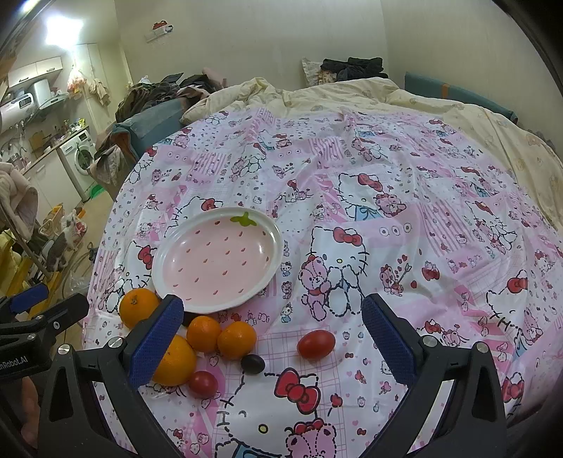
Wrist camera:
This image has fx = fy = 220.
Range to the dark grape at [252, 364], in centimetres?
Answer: Approximately 19.2 cm.
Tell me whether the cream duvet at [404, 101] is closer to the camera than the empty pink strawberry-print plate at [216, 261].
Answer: No.
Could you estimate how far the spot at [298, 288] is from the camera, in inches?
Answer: It's 9.8 in away.
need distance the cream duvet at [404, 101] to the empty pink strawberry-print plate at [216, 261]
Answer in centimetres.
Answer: Around 116.4 cm, point to point.
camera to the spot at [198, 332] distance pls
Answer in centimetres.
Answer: The depth is 20.8 cm.
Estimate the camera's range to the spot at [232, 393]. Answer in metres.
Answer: The spot at [232, 393] sits about 0.177 m away.
